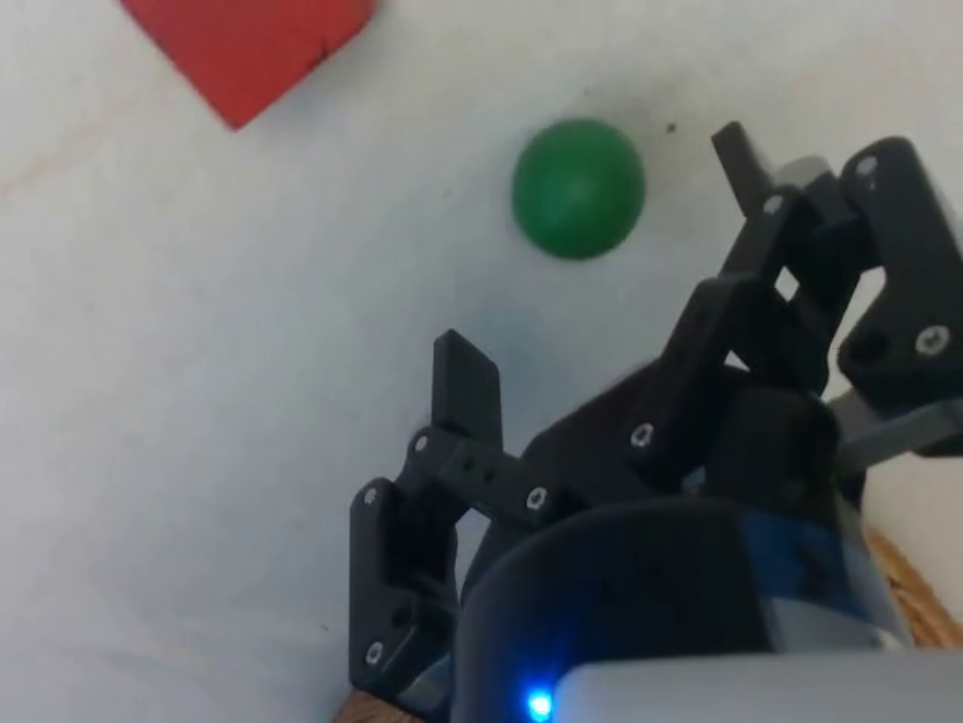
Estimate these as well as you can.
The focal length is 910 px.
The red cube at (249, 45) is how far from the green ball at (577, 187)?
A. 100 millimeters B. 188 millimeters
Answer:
A
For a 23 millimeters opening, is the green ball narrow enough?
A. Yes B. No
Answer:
B
